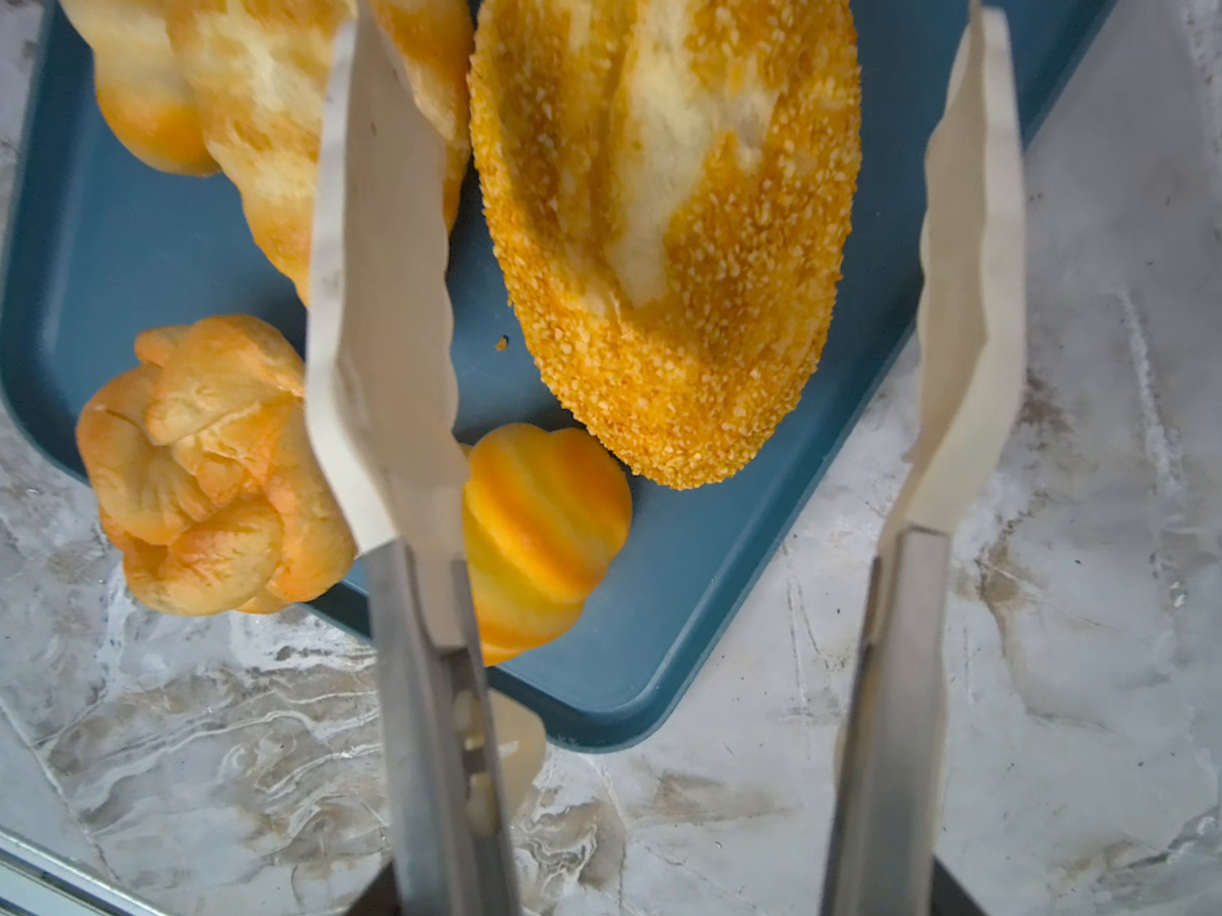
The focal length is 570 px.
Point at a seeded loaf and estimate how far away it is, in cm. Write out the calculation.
Position in the image: (671, 258)
Opposite edges: (495, 241), (846, 241)
Size in the image = 846 − 495 = 351 px
Physical size ≈ 7.3 cm
Distance = focal length × physical size ÷ size in the image = 570 × 7.3 ÷ 351 = 11.9 cm
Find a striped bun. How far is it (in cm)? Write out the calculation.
Position in the image: (540, 522)
Opposite edges: (534, 427), (565, 632)
Size in the image = √((565 − 534)² + (632 − 427)²) = 207 px
Physical size ≈ 6.2 cm
Distance = focal length × physical size ÷ size in the image = 570 × 6.2 ÷ 207 = 17.1 cm
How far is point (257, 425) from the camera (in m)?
0.164
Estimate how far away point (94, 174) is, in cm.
19.1
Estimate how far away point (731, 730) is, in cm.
23.1
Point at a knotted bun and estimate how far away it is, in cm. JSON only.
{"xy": [206, 469], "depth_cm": 16.9}
